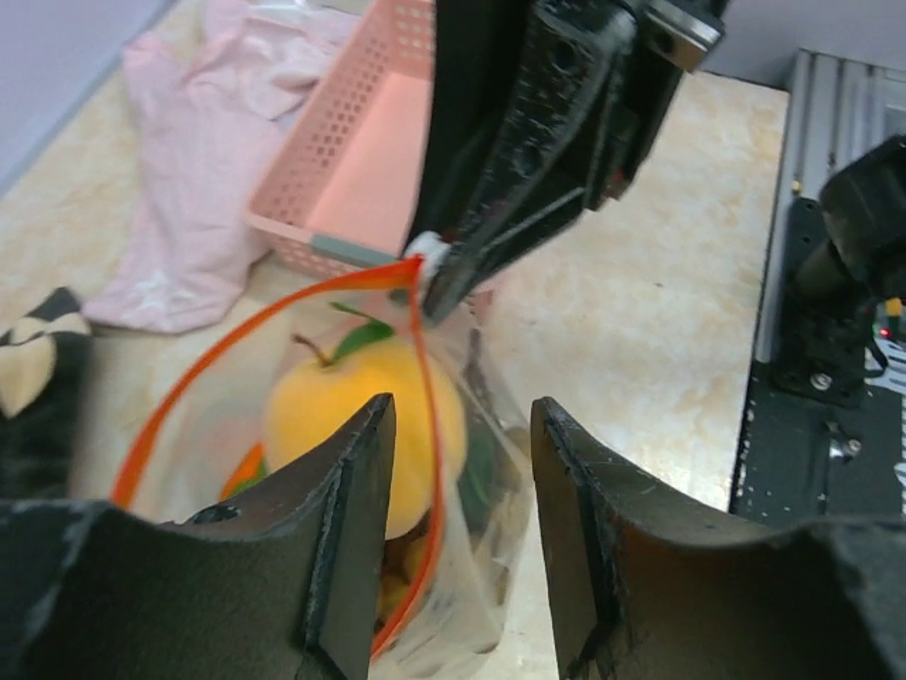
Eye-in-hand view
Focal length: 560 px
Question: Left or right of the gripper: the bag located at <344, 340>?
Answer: Left!

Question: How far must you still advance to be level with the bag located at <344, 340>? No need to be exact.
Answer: The bag located at <344, 340>: 0.05 meters.

